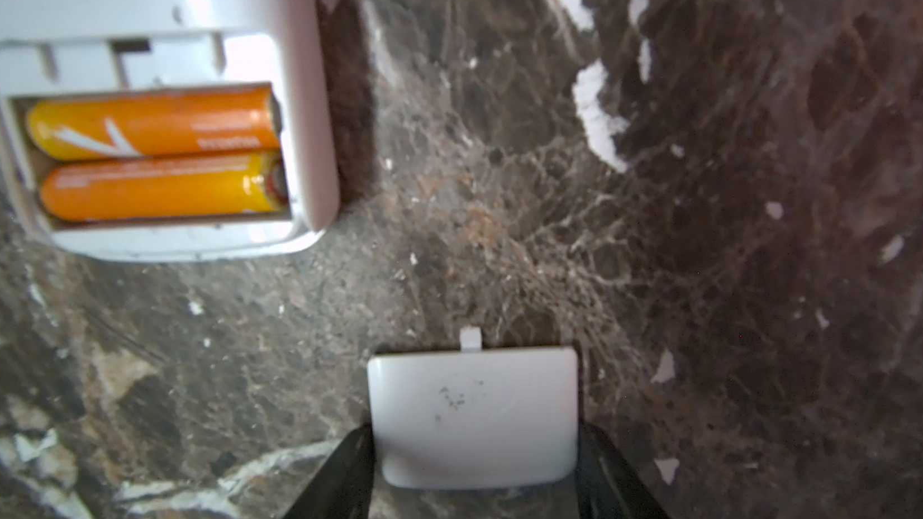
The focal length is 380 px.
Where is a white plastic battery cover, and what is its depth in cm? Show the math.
Location: (472, 414)
Opposite edges: (372, 424), (577, 414)
Size in pixels = sqrt((577 - 372)**2 + (424 - 414)**2) = 205 px
True size ~ 5.0 cm
Distance from the camera = focal length * true size / size in pixels = 380 * 5.0 / 205 = 9.3 cm
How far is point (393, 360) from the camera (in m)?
0.09
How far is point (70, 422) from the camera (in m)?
0.10
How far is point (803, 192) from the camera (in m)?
0.08
